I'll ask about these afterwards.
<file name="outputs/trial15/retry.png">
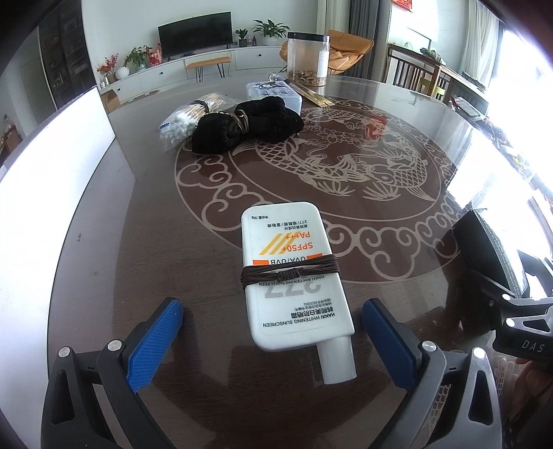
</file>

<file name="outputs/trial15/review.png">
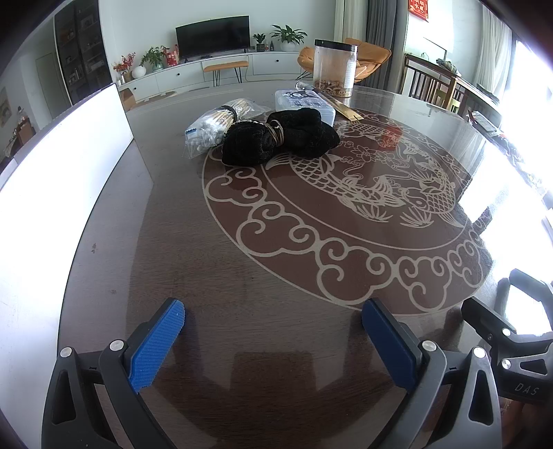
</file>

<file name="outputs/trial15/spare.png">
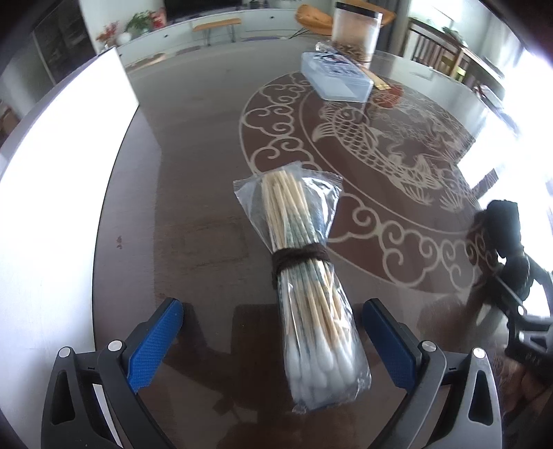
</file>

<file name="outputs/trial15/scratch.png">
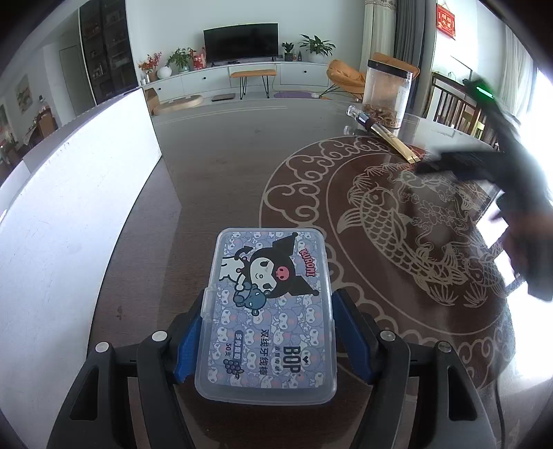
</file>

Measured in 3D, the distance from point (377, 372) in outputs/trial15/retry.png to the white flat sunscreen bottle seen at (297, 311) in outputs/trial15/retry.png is 0.06 metres.
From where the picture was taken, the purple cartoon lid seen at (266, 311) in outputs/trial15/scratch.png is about 0.09 metres away.
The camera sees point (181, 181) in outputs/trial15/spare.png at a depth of 0.15 metres.
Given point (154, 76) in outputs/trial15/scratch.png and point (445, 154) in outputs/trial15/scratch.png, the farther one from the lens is point (154, 76) in outputs/trial15/scratch.png.
